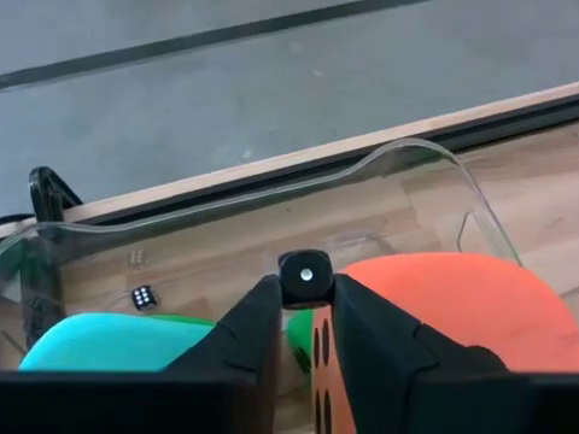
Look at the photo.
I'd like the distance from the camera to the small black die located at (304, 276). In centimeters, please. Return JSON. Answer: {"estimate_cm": 10.1}
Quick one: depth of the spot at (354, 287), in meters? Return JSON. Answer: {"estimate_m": 0.097}
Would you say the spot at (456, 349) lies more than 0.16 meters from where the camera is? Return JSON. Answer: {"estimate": false}
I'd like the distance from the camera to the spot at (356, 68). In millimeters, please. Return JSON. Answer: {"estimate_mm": 1489}
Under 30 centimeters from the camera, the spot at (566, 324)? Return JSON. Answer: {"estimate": true}
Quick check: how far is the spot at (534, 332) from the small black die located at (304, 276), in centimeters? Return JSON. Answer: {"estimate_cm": 8.0}
